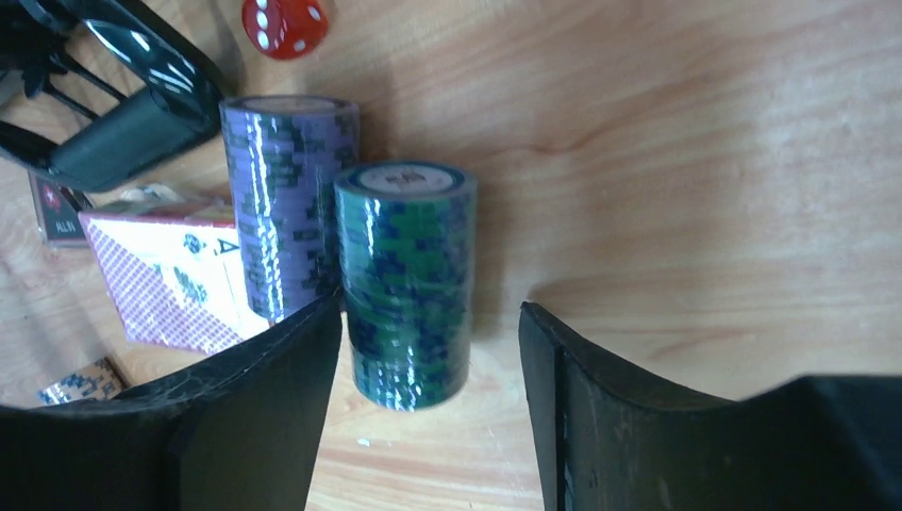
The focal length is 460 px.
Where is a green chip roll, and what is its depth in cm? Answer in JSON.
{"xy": [405, 201], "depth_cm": 11.4}
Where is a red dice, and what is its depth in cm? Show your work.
Position in the image: (286, 23)
Edge pixels: (245, 29), (327, 29)
Size in the image = 327 - 245 = 82 px
True size: about 2.4 cm
Depth = focal length * true size / size in the image = 460 * 2.4 / 82 = 13.5 cm
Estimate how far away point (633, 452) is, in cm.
5.8
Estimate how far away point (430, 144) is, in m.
0.14
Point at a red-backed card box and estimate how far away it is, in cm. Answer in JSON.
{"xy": [164, 245], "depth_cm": 18.4}
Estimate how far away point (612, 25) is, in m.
0.11
